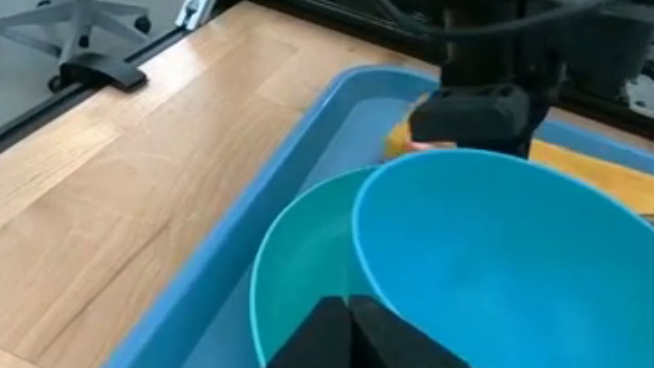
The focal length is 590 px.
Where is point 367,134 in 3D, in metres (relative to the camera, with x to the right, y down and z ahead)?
(0.030, -0.037, 0.447)

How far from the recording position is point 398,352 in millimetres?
79

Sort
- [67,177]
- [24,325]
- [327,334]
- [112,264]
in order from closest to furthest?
[327,334], [24,325], [112,264], [67,177]

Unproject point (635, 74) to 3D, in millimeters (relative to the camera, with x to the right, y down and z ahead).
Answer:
(173, -61, 345)

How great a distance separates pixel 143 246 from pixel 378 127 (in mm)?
219

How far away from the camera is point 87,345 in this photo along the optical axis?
0.248m

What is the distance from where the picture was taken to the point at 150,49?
48.8cm

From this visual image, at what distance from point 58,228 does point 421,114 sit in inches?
7.99

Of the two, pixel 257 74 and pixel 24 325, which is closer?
pixel 24 325

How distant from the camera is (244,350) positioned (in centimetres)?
26.3

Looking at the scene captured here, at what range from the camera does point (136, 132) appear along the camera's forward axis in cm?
38.8

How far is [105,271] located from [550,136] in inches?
14.37

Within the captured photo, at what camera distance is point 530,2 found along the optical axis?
0.336 metres

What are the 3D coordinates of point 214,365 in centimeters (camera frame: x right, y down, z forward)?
(-5.0, 8.1, 25.2)

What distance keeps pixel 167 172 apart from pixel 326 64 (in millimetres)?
232

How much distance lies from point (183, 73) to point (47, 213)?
19.5cm

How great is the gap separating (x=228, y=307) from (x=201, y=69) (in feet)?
0.845

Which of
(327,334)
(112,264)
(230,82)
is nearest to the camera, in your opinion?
(327,334)

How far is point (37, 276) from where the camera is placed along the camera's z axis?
0.271 m

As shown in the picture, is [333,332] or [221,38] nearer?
[333,332]

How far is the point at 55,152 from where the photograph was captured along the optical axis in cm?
35.0

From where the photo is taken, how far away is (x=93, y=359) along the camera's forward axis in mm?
243

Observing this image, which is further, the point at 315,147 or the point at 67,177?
the point at 315,147
